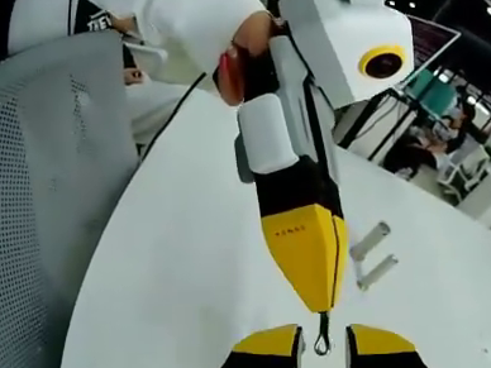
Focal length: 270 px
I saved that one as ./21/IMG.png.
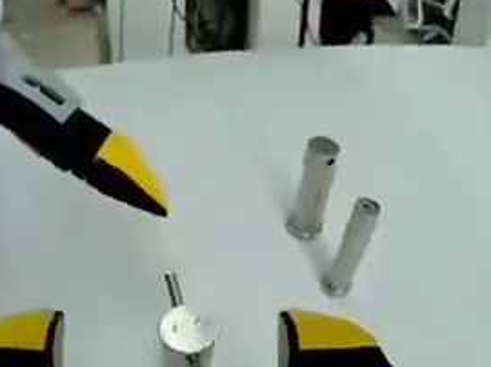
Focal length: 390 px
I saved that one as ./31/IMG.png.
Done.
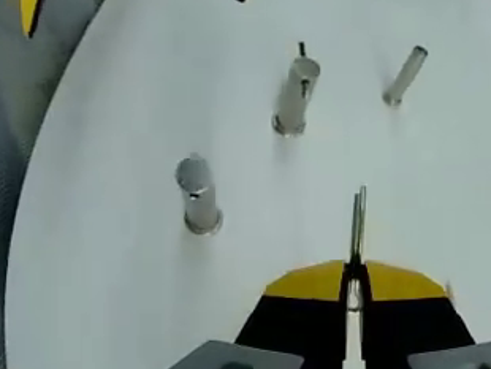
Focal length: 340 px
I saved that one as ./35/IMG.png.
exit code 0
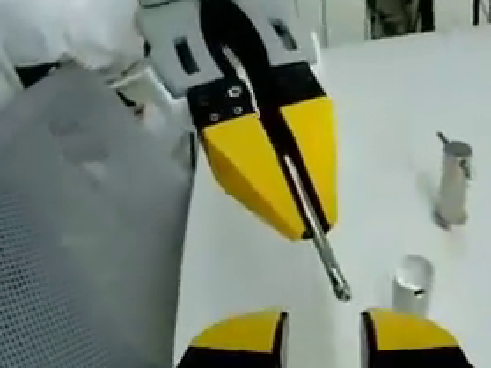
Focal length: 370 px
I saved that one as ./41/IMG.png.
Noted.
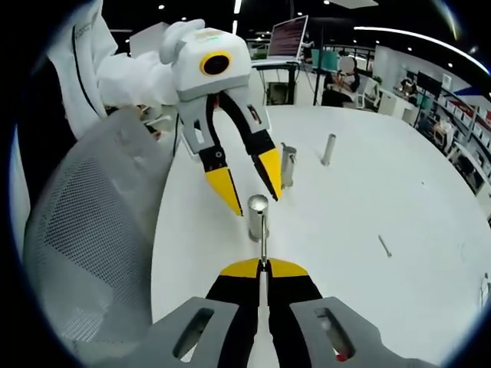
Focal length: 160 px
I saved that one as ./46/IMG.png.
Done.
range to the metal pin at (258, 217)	14.9cm
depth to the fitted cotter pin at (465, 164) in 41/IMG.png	20.5cm
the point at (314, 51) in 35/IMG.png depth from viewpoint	29.9cm
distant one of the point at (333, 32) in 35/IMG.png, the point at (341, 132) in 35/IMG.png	the point at (333, 32) in 35/IMG.png
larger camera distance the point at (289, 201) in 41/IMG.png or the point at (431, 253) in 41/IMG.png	the point at (431, 253) in 41/IMG.png
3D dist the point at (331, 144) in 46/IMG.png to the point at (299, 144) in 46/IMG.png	10.1cm
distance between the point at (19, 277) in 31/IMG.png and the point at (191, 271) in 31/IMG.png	10.5cm
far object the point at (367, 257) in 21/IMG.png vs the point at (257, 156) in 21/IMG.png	the point at (367, 257) in 21/IMG.png
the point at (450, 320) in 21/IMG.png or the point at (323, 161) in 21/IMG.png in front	the point at (323, 161) in 21/IMG.png
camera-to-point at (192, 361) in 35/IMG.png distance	6.5cm
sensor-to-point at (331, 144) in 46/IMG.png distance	25.7cm
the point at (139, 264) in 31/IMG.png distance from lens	22.1cm
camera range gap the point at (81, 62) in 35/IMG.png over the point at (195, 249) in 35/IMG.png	5.9cm
